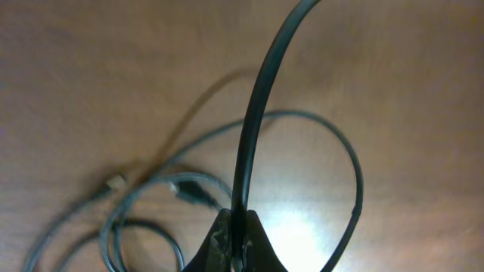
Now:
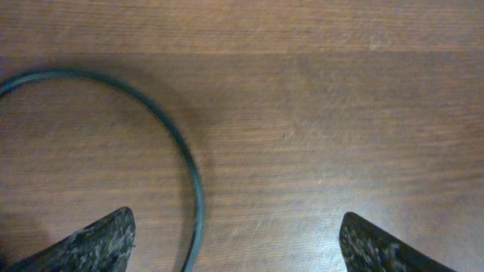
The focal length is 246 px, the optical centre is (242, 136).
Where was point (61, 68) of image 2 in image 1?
out of view
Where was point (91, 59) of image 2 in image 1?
out of view
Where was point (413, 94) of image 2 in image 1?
out of view
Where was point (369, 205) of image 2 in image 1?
out of view
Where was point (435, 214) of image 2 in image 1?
[32, 46]
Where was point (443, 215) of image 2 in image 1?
[41, 49]
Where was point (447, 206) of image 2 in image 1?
[46, 42]
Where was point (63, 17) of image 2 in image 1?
out of view
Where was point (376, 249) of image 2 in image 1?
on the gripper
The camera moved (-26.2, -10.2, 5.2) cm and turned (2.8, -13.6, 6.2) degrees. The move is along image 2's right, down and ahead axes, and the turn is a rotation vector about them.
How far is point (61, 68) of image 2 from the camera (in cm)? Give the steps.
Same point in image 1: out of view, so can't triangulate
Depth ≈ 14.2 cm
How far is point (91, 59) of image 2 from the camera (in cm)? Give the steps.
Same point in image 1: out of view, so can't triangulate
Depth ≈ 14.4 cm
